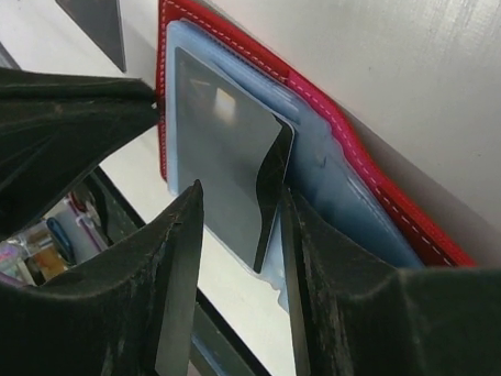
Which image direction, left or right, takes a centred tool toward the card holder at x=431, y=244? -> Right.
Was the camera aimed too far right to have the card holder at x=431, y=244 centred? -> No.
